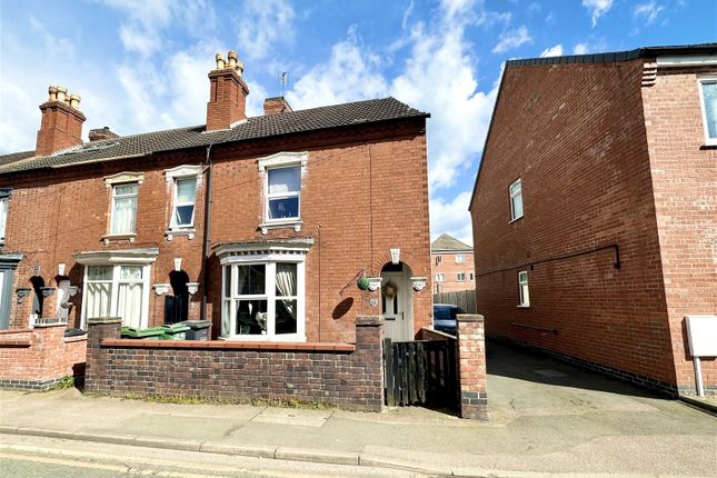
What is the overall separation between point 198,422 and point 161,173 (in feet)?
28.7

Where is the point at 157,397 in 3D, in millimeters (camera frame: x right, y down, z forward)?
(-3578, 2817, 6492)

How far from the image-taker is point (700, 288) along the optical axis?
6.66m

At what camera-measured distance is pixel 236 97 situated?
13656 millimetres

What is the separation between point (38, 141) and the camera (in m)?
15.6

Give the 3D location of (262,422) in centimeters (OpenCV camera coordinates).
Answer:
(-140, 269, 534)

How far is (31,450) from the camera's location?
4746 millimetres

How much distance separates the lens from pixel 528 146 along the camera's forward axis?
487 inches

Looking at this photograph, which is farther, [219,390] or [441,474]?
[219,390]

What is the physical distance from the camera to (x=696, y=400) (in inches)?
239

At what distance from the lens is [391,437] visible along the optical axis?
485cm

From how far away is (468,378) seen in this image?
560 cm

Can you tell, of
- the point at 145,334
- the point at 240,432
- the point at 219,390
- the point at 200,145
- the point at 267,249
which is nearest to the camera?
the point at 240,432

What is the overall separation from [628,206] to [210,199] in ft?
34.7

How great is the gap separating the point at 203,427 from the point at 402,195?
6577mm

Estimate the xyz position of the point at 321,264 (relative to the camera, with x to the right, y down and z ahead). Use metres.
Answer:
(-0.96, 0.66, 9.58)

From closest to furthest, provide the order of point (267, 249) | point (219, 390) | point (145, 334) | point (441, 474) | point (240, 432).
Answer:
point (441, 474) → point (240, 432) → point (219, 390) → point (145, 334) → point (267, 249)

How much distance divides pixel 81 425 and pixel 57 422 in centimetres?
48

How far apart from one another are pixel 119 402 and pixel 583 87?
12.2 m

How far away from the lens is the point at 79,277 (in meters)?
11.7

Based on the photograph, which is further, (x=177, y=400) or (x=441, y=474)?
(x=177, y=400)

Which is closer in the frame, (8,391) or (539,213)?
(8,391)

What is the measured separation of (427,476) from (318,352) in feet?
8.32
